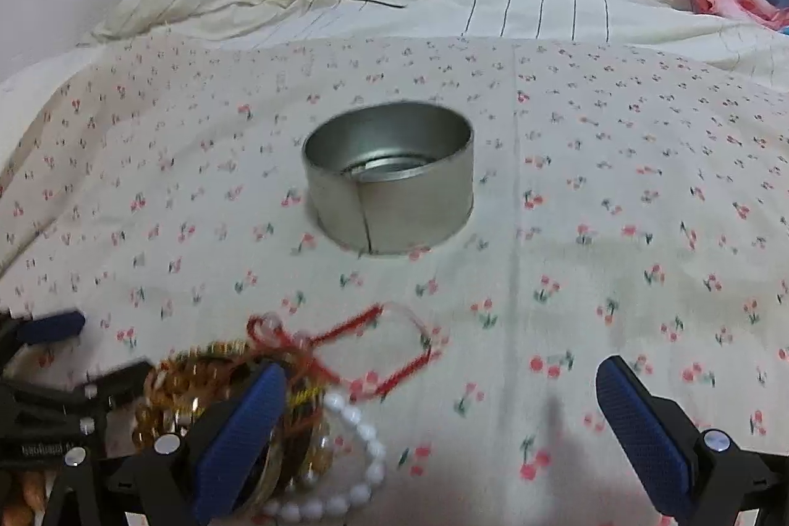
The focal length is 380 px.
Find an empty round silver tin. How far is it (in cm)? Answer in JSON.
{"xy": [389, 177], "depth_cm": 17.4}
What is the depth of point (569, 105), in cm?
31.2
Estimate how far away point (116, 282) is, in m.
0.192
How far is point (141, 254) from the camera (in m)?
0.205
